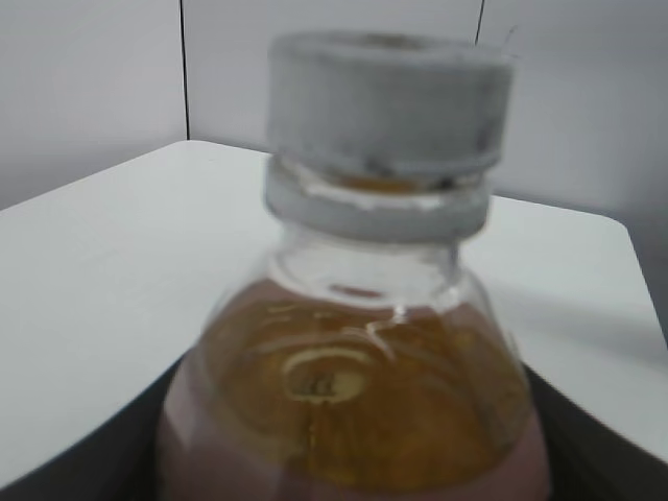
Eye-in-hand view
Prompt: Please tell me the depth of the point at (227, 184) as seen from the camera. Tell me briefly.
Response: Roughly 610mm from the viewpoint.

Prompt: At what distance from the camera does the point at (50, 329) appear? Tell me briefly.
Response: Close to 348mm.

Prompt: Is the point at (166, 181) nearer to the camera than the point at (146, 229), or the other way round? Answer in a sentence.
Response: The nearer one is the point at (146, 229).

